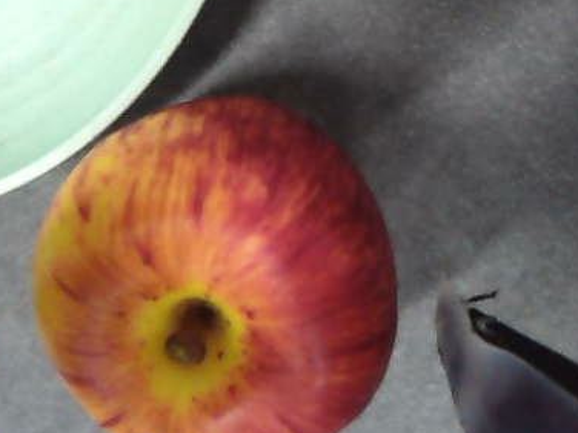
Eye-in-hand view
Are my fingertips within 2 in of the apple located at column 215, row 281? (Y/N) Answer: Y.
